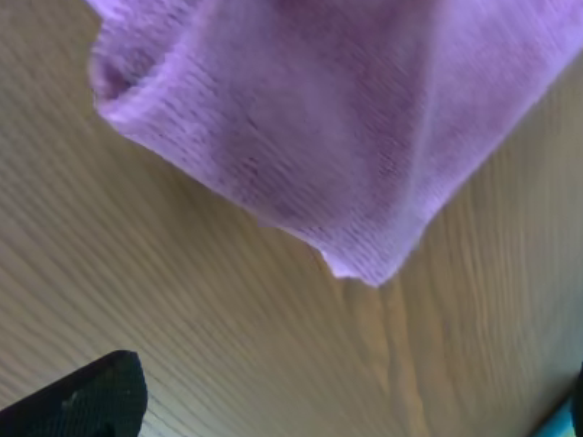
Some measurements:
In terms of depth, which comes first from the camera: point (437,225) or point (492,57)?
Point (492,57).
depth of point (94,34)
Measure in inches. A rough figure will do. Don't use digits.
Five inches.
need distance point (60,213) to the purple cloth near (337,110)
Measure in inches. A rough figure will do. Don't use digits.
Four inches.
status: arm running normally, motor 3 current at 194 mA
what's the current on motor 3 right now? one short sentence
motor 3 is at 194 mA.
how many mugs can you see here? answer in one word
zero
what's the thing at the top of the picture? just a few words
a purple cloth
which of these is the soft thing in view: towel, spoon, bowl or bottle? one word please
towel
